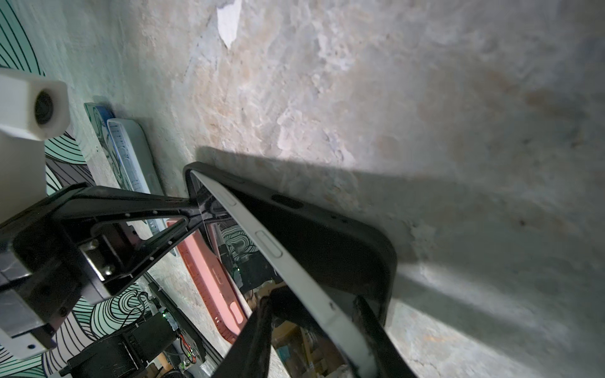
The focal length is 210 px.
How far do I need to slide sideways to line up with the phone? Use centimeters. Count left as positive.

-1.1

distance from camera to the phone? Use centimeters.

5.8

